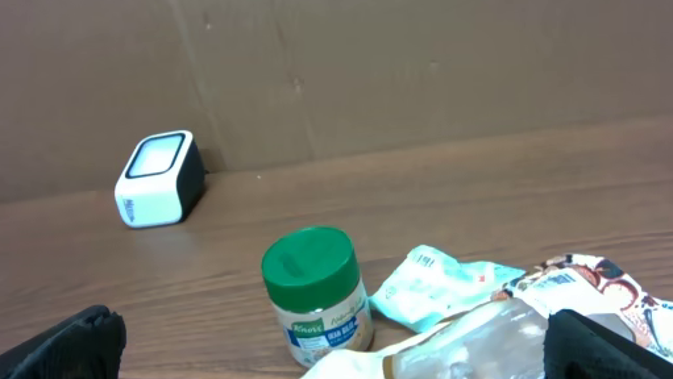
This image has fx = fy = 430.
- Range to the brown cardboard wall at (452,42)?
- 54.5 centimetres
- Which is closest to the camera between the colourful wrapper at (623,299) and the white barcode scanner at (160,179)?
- The colourful wrapper
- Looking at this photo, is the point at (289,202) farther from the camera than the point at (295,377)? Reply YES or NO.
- YES
